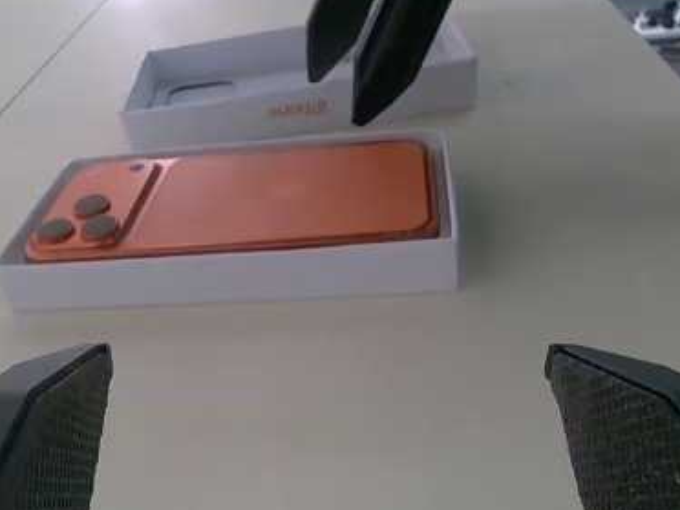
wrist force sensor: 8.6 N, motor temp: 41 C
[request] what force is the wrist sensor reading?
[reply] The wrist force sensor reads 8.6 N.
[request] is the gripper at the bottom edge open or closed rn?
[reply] It's open, with its two fingers wide apart.
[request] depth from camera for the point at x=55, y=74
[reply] approx. 51.6 centimeters
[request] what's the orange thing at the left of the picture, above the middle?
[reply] a phone in a box
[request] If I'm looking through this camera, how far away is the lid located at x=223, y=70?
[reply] approx. 45.0 centimeters
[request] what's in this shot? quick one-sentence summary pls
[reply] An orange phone with three camera lenses sits face down in an open white box on a pale table, with another white box part behind it and black gripper fingers in view.
